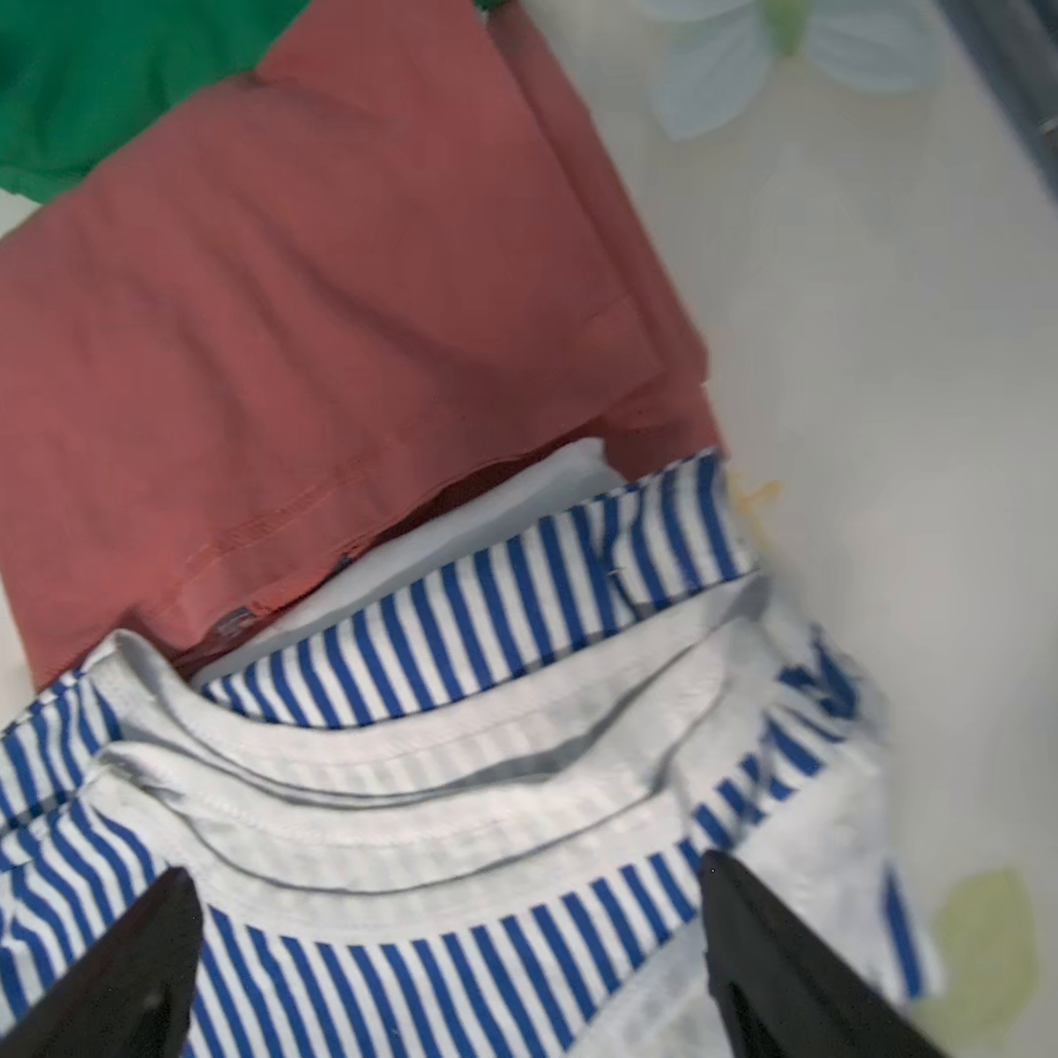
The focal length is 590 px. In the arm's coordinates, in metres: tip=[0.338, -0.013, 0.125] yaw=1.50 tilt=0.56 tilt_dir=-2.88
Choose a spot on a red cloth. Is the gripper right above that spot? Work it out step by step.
Red cloth: pixel (347, 292)
Where the gripper would land: (501, 749)
Error right in the picture ≈ -0.053 m
Error up in the picture ≈ 0.135 m
Picture right, in the arm's axes = (cos(yaw), sin(yaw)) = (cos(1.50), sin(1.50)) = (0.071, 0.997)
Picture up, in the arm's axes = (-sin(yaw), cos(yaw)) = (-0.997, 0.071)
Move = error right × picture right + error up × picture up = -0.053 × (0.071, 0.997) + 0.135 × (-0.997, 0.071) = (-0.138, -0.043) m
Target = tip + move = (0.338, -0.013) + (-0.138, -0.043) = (0.200, -0.056) m
Distance to move = √((-0.138)² + (-0.043)²) = 0.145 m
Lined up (within 0.02 m)? 0.145 ≥ 0.02, so no
